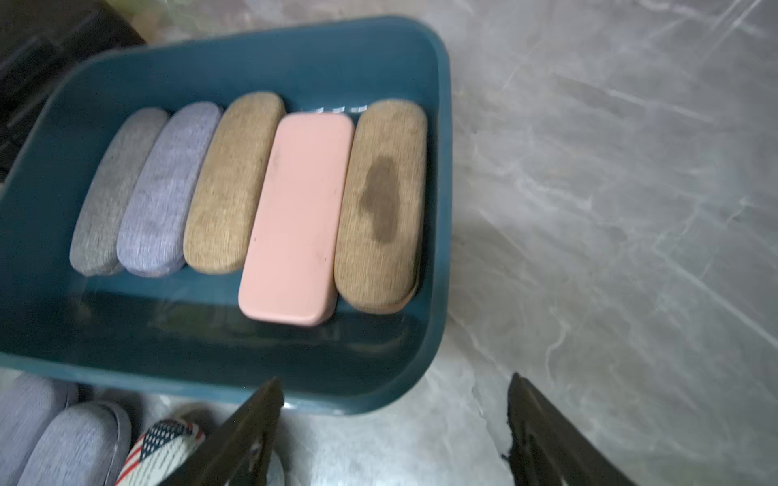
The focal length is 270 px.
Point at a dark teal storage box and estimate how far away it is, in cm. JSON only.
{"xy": [122, 331], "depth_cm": 24.0}
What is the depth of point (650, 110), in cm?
22.5
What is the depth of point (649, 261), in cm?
19.3
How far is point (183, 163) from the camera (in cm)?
24.0
